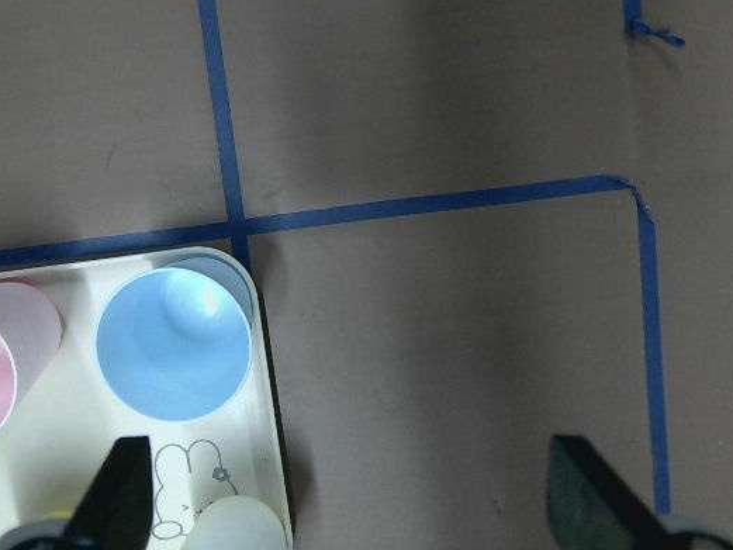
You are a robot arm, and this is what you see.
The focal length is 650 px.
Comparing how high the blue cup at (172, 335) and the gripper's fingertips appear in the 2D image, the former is higher.
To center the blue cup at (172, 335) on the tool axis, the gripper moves 93 millimeters to the left and 39 millimeters down.
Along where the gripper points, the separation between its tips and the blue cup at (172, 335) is 222 millimeters.
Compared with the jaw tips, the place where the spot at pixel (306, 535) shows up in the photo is lower.
